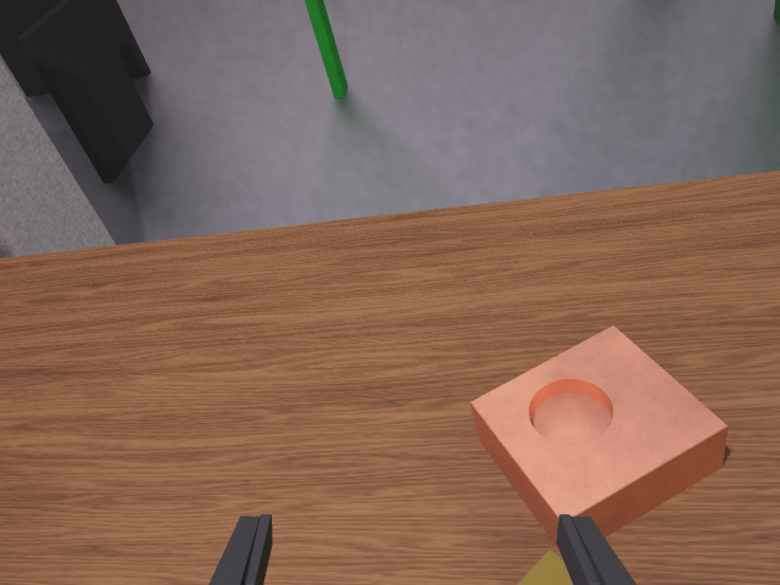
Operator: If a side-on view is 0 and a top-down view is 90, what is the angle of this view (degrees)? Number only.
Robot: 41
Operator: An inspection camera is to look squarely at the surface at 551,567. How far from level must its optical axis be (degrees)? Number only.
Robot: 90
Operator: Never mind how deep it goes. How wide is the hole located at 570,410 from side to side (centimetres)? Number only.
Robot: 5
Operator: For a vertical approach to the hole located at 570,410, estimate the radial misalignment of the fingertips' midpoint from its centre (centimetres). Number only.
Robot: 18
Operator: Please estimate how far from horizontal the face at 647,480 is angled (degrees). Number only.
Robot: 89
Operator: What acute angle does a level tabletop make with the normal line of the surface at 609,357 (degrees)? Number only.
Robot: 90
